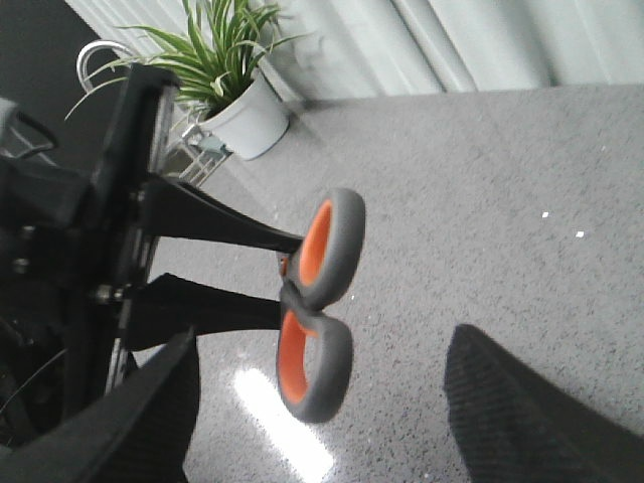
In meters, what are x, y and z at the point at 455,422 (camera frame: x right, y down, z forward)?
(0.028, 0.042, 0.109)

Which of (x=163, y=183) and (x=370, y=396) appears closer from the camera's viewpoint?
(x=163, y=183)

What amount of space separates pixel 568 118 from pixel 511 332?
0.943 feet

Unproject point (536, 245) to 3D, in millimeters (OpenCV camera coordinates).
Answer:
(198, 13, 466)

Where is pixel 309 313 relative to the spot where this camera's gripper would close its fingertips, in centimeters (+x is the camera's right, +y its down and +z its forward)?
(-0.6, -0.4, 4.8)

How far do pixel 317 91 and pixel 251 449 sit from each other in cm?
79.6

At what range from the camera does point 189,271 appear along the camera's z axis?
3.009 ft

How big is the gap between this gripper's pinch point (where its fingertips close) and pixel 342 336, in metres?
0.028

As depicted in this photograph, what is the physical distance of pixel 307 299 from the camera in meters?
0.164

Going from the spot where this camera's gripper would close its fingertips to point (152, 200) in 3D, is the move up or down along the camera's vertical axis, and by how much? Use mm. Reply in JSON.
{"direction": "up", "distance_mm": 45}

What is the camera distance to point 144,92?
20.9cm

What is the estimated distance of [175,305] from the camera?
22.0 cm

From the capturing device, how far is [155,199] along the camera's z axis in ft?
0.693

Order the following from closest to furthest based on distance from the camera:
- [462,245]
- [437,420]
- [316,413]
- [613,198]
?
[316,413]
[437,420]
[613,198]
[462,245]

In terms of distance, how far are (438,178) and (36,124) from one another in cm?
50.3

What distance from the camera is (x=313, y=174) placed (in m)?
0.876

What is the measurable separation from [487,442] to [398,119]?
30.27 inches

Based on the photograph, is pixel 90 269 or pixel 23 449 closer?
pixel 23 449

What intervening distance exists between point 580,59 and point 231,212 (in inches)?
21.71

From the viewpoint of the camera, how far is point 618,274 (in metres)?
0.397

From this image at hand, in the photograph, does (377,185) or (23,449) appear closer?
(23,449)

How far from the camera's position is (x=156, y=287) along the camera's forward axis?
216 mm

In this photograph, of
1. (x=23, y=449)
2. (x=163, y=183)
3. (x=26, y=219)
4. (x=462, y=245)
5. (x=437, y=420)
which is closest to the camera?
(x=23, y=449)

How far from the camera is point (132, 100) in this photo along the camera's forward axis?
0.205 metres

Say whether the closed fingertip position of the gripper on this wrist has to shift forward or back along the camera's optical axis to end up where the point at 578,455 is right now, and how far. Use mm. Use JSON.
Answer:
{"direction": "back", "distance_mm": 53}

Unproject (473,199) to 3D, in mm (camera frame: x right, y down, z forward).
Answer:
(170, -36, 567)

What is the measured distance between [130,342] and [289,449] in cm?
31.1
